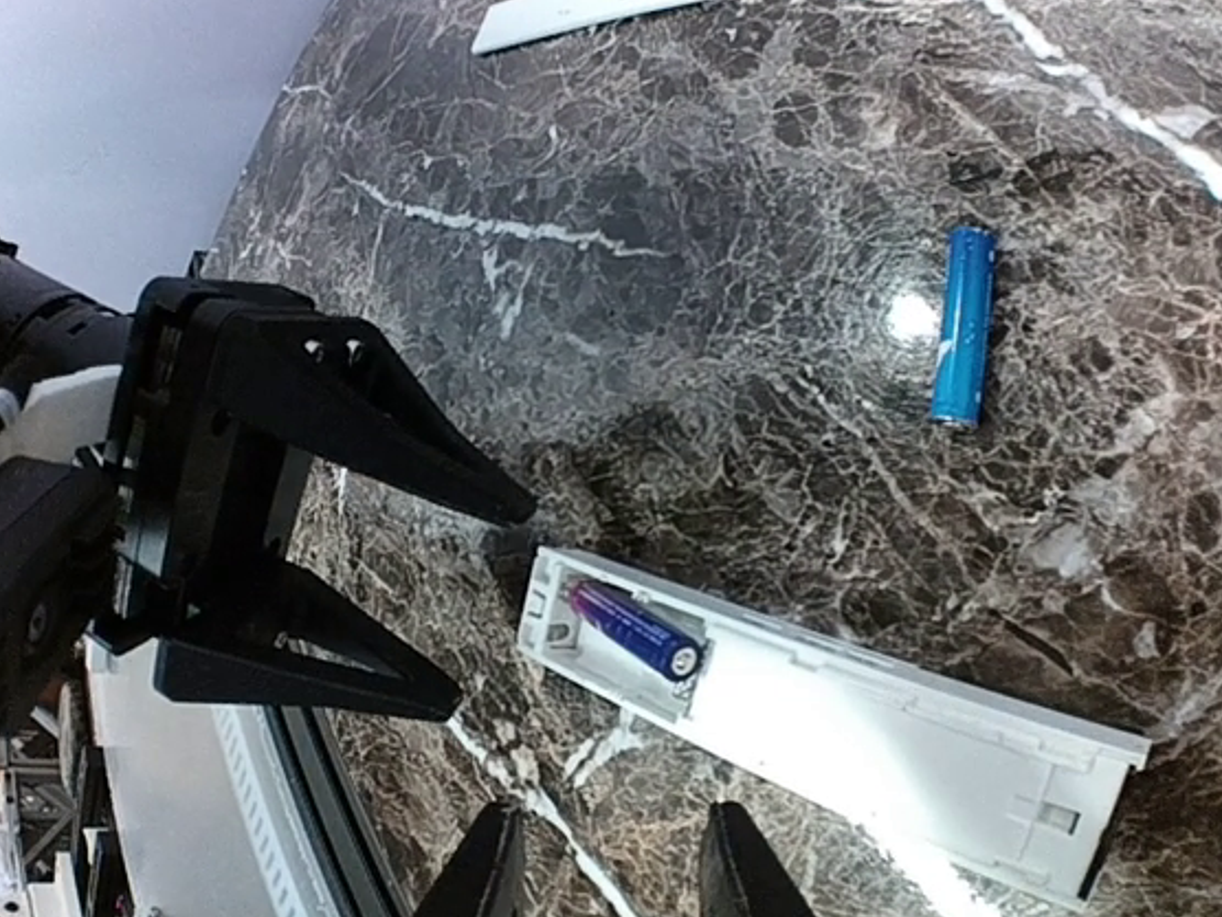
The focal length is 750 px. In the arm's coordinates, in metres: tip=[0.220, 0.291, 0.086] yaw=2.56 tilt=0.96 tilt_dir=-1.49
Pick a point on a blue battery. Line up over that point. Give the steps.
Blue battery: pixel (963, 357)
Spot straight below the gripper: (804, 775)
Error right in the image ≈ 0.035 m
Error up in the image ≈ 0.080 m
Image right, in the arm's axes = (cos(yaw), sin(yaw)) = (cos(2.56), sin(2.56)) = (-0.836, 0.549)
Image up, in the arm's axes = (-sin(yaw), cos(yaw)) = (-0.549, -0.836)
Move = error right · image right + error up · image up = 0.035 · (-0.836, 0.549) + 0.080 · (-0.549, -0.836) = (-0.073, -0.048) m
Goal = tip + move = (0.220, 0.291) + (-0.073, -0.048) = (0.147, 0.243) m
Length of the move = √((-0.073)² + (-0.048)²) = 0.087 m
Lined up before the move (within 0.02 m)? 0.087 ≥ 0.02, so no
